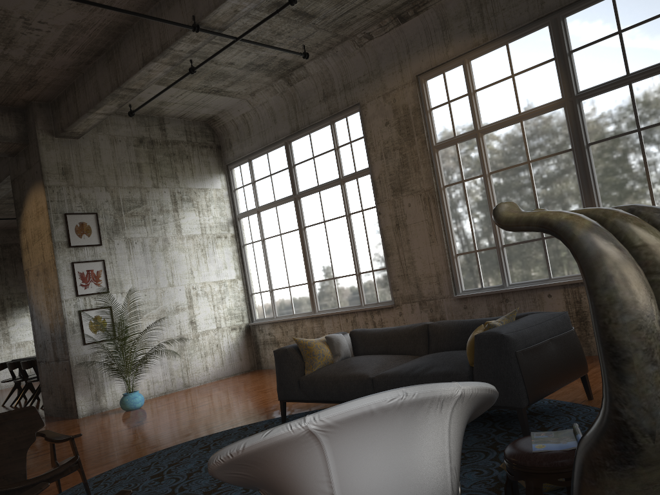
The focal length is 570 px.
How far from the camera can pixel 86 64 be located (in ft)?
27.9

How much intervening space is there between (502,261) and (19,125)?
8.14 meters

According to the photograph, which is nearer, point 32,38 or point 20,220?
point 32,38

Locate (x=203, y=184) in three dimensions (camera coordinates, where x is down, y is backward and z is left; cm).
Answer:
(-167, -1165, 258)

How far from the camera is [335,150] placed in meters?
9.93

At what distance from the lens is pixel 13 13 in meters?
6.85

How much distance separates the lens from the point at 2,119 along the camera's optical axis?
371 inches

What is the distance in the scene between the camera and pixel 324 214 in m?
10.3

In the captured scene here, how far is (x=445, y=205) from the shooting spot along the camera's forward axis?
28.0ft

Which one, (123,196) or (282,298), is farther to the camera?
(282,298)

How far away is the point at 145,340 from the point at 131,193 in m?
2.90

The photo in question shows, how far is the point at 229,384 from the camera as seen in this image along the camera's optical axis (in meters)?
10.3

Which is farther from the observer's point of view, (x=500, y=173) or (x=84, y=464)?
(x=500, y=173)

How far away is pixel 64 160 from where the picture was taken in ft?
31.8

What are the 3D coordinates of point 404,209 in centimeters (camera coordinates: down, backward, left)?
(-89, -899, -117)

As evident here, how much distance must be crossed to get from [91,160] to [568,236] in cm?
1016

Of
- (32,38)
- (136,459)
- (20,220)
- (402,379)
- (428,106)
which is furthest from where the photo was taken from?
(20,220)

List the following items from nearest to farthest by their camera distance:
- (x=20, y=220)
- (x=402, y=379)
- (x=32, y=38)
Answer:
(x=402, y=379) < (x=32, y=38) < (x=20, y=220)

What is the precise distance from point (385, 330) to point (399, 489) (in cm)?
470

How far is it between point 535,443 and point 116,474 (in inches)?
162

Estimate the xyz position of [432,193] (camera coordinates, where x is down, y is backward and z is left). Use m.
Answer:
(-1.09, -8.62, -1.54)

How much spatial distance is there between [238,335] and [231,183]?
3.19 m

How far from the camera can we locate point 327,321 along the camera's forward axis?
10.4 meters
